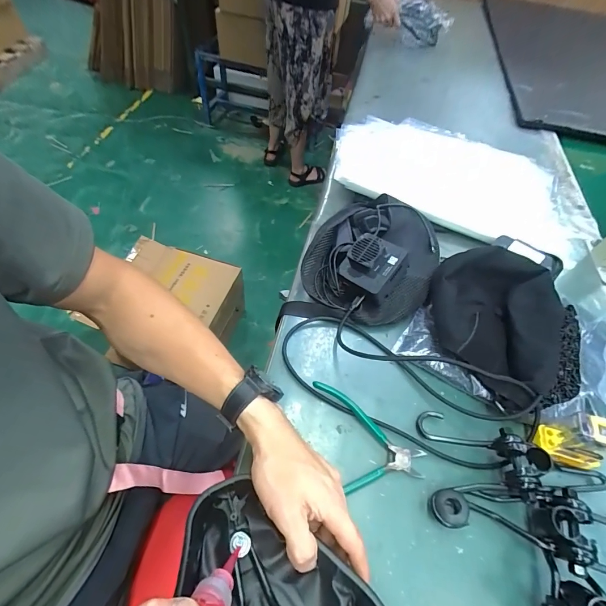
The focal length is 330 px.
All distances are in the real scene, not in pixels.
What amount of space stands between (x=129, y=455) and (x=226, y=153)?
1.839m

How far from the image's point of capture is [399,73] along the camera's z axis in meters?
0.883

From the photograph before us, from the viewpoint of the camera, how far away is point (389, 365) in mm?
452

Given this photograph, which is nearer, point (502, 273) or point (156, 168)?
point (502, 273)

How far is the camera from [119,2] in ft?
5.912

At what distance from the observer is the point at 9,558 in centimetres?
30.2

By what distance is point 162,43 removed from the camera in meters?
1.827

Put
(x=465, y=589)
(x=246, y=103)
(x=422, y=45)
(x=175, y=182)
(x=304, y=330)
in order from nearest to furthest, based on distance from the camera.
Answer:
(x=465, y=589)
(x=304, y=330)
(x=422, y=45)
(x=175, y=182)
(x=246, y=103)

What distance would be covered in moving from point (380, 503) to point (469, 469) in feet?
0.367

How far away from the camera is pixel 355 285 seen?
475 millimetres

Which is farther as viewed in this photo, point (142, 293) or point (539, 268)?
point (539, 268)

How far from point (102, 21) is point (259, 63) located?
122.5 centimetres

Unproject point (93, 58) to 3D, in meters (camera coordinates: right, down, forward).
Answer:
(-1.332, -1.559, 2.131)

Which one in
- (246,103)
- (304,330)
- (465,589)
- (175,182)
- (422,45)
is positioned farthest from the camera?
(246,103)

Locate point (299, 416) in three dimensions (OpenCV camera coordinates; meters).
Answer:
(-0.004, 0.139, 0.409)

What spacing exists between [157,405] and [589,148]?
1133 millimetres

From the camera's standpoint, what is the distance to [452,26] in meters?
1.164

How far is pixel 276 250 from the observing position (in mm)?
1518

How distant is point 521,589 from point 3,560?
1.589 ft

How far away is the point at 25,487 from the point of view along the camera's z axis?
30.0cm

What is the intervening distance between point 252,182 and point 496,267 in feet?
5.035

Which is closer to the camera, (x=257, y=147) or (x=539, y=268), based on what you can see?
(x=539, y=268)

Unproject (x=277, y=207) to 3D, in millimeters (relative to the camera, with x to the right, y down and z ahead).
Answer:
(-126, -480, 1674)
